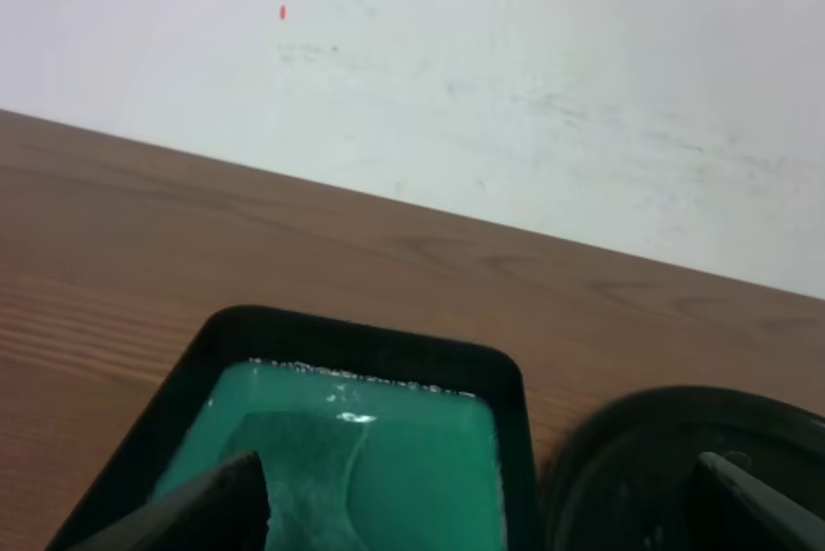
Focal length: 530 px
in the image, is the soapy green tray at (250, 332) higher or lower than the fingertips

The soapy green tray at (250, 332) is higher in the image.

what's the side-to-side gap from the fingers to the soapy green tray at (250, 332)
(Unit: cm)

13.3 cm to the left to line up with the soapy green tray at (250, 332).

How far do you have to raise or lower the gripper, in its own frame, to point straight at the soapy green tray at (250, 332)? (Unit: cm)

In the gripper's frame, the vertical correction needed to align with the soapy green tray at (250, 332) is 8.7 cm down.

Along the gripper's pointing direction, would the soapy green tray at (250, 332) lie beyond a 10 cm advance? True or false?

True.

